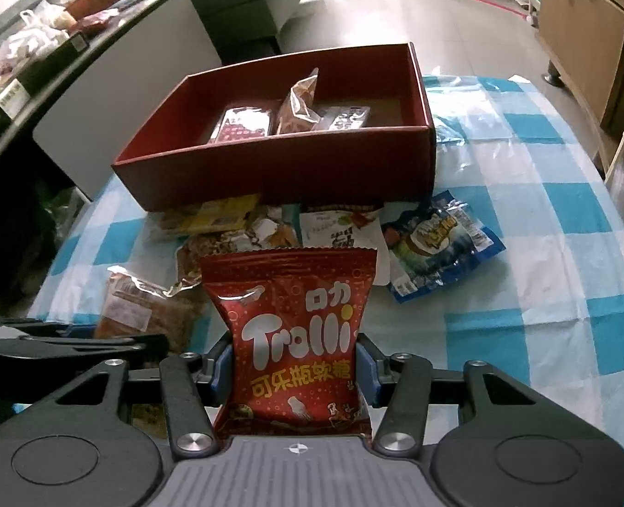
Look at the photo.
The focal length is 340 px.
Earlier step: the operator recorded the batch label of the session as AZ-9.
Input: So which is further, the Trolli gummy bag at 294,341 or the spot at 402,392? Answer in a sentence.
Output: Depth comparison of the Trolli gummy bag at 294,341 and the spot at 402,392: the farther is the Trolli gummy bag at 294,341.
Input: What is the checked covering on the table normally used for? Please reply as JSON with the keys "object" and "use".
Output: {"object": "tablecloth", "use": "covering and protecting a table surface"}
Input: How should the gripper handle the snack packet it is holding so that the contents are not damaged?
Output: It should hold the packet with gentle, even pressure so that the packaging neither bursts nor slips.
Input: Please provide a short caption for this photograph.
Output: Robotic gripper sorting packaged snacks
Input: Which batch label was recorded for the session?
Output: The batch label recorded for the session was AZ-9.
